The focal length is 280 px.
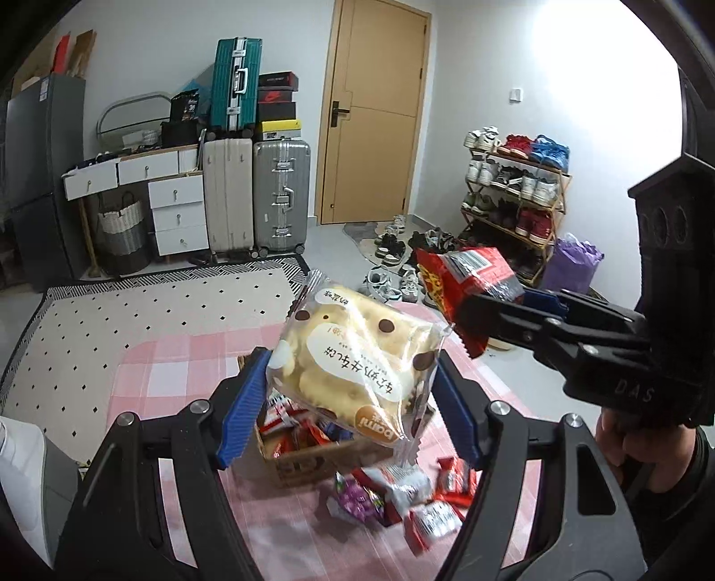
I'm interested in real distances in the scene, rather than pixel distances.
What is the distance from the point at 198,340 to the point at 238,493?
405 mm

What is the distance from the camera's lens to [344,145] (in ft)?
9.267

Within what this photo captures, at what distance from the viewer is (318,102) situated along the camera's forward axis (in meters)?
2.428

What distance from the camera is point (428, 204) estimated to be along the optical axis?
348.2 centimetres

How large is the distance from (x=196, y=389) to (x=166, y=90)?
8.174 ft

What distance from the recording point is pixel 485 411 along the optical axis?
0.093 meters

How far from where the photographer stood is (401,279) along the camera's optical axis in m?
2.114

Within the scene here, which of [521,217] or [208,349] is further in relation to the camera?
[521,217]

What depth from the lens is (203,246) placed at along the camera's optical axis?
2.142 metres

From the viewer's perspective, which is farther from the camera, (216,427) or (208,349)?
(208,349)

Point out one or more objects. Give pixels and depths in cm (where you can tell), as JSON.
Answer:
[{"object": "red snack pack", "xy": [460, 273]}, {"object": "shoe rack", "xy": [514, 192], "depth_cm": 198.8}, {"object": "pink checked tablecloth", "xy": [179, 358], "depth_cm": 54.4}, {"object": "open cardboard box", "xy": [313, 461], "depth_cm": 32.5}, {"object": "dotted rug", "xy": [157, 304], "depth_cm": 156.7}]

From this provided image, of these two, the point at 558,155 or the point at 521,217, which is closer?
the point at 558,155

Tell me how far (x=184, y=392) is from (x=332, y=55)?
3.185m

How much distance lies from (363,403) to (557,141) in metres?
2.890

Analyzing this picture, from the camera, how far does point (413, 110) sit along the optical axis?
2923mm

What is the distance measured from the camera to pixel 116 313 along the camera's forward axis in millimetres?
1403

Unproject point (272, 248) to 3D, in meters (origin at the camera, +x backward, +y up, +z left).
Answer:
(-2.338, 0.332, 0.680)

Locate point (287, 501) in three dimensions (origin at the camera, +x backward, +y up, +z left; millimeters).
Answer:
(-318, -329, 95)
